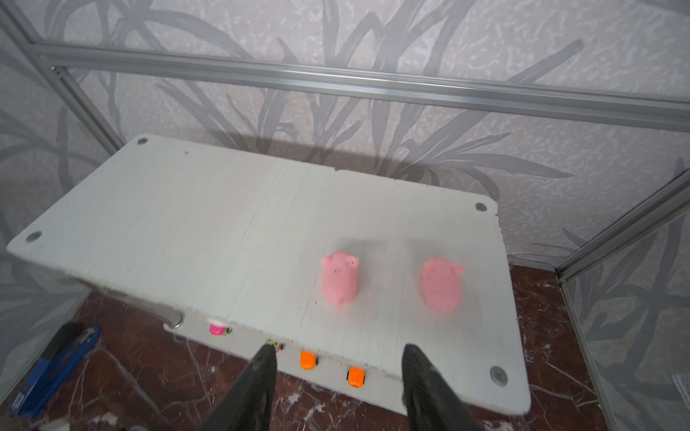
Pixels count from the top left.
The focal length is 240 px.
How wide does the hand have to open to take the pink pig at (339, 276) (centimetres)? around 2.9 centimetres
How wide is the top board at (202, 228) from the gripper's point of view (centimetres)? around 19.4 centimetres
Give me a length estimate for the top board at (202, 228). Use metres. around 0.501 metres
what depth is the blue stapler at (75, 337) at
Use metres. around 0.493 metres
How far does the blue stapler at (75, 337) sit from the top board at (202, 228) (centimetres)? around 49.7 centimetres
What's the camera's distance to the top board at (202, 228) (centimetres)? around 26.4 centimetres
